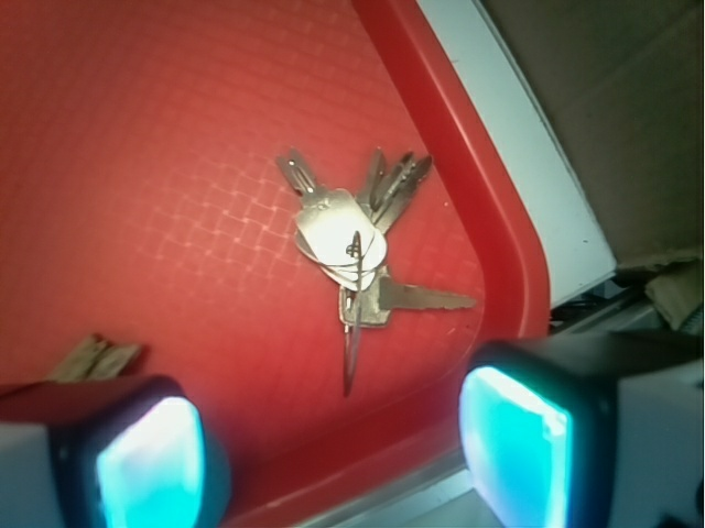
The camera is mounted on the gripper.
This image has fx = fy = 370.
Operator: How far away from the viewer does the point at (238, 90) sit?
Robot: 14.0 centimetres
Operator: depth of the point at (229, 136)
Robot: 13.8 centimetres
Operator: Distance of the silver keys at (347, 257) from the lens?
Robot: 12.6 centimetres
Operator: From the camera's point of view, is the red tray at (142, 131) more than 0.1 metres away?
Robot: yes
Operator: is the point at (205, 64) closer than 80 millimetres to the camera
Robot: no
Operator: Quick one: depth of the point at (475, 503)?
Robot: 12.5 centimetres
